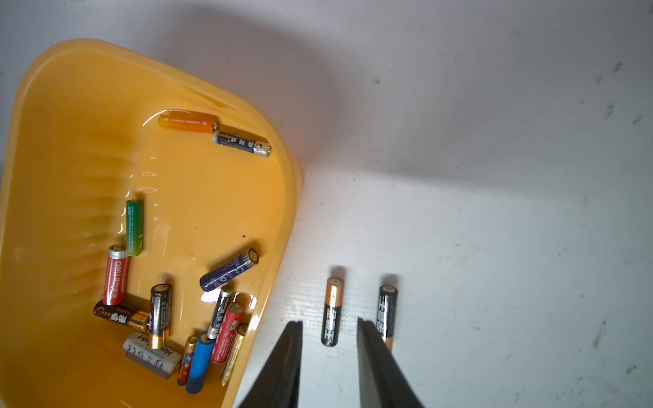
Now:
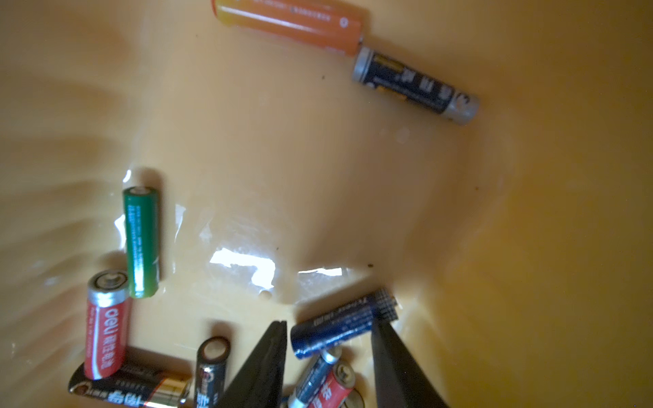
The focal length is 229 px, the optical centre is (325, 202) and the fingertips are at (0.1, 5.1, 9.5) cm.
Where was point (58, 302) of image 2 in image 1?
[94, 257]
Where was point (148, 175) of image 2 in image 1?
[138, 194]
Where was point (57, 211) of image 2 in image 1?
[98, 209]
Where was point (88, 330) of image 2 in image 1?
[106, 273]
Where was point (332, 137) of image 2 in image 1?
[212, 169]
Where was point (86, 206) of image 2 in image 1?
[110, 208]
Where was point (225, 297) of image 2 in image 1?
[172, 260]
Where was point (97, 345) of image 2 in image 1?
[110, 282]
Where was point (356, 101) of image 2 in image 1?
[220, 152]
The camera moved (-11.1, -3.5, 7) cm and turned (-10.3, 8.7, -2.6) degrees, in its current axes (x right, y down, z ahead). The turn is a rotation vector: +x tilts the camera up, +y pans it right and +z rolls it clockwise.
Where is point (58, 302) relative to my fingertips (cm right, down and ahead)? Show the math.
In image 1: (94, 257)
Lens distortion: small
With the camera's turn undone = (94, 257) rotated by (10.3, -8.7, 2.6) degrees = (17, 208)
Disparity in y = 208 - 302 = -94 px
Pixels from centre = 208 - 202 = 6 px
Depth = (focal length · move down - pixels from centre · move ahead) / disparity = (229 · (-3.5) - 6 · 7) / (-94) = (-801.5 - 42) / (-94) = -843.5 / (-94) = 9.0 cm
Right of the camera ≈ -10.5 cm
Down from the camera ≈ 3.7 cm
From the fingertips = (right, down, depth) - fingertips = (-10.5, 3.7, 9.0) - (0.1, 5.1, 9.5) = (-10.6, -1.4, -0.5) cm
Between the fingers? no
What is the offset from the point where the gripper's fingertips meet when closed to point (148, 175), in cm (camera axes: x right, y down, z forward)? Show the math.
In image 1: (138, 194)
Lens distortion: small
With the camera's turn undone = (138, 194) rotated by (10.3, -8.7, 2.6) degrees = (66, 136)
Disparity in x = 66 - 148 = -82 px
Pixels from centre = 66 - 325 = -259 px
Depth = (focal length · move right - pixels from centre · move ahead) / disparity = (229 · (-11.1) - (-259) · 7) / (-82) = (-2541.9 - (-1813)) / (-82) = -728.9 / (-82) = 8.9 cm
Right of the camera = (x - centre x) · depth / focal length = (148 - 325) · 8.9 / 229 = -6.9 cm
Down from the camera = (y - centre y) · depth / focal length = (175 - 202) · 8.9 / 229 = -1.0 cm
From the fingertips = (right, down, depth) - fingertips = (-6.9, -1.0, 8.9) - (0.1, 5.1, 9.5) = (-7.0, -6.1, -0.6) cm
Between the fingers? no
